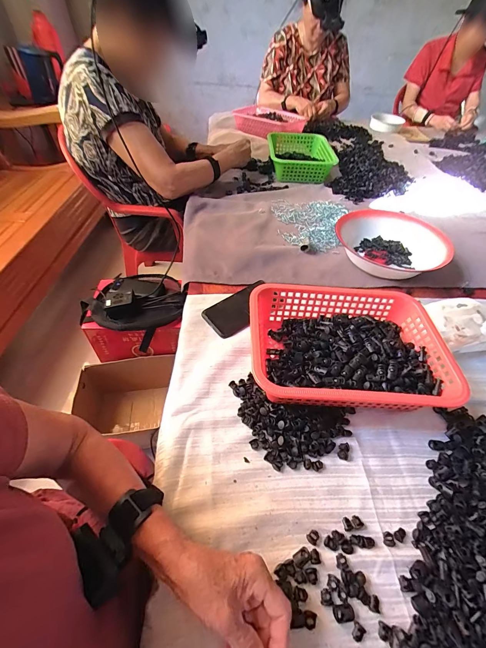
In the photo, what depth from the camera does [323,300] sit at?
0.518 m

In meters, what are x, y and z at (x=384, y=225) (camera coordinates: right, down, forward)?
(0.355, -0.248, 0.726)

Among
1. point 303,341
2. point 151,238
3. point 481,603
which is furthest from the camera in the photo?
point 151,238

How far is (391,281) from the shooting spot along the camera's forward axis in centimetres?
64.5

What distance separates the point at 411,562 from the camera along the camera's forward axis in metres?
0.325

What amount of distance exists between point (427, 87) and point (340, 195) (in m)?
1.195

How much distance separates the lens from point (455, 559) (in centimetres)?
31.9

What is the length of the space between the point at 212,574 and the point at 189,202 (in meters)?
0.787

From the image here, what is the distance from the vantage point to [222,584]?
0.254 m

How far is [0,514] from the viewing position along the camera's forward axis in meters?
0.202

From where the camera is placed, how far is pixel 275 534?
34.4 cm

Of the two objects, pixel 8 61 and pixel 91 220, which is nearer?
pixel 91 220

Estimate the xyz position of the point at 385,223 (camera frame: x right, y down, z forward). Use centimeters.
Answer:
(35.7, -25.1, 72.3)

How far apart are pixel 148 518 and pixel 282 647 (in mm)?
159

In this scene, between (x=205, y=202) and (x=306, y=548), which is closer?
(x=306, y=548)

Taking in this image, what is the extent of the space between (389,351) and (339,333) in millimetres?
80

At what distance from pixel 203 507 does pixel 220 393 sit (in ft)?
0.512

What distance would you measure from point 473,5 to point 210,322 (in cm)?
193.3

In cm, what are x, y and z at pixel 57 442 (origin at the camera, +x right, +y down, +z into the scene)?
(-18.9, 12.1, 29.3)

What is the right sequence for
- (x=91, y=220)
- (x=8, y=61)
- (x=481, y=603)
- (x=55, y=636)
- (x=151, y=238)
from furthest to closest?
(x=8, y=61) → (x=91, y=220) → (x=151, y=238) → (x=481, y=603) → (x=55, y=636)

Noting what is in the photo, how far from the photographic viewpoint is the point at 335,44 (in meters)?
1.364

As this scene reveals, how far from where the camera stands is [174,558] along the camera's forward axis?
26.7cm
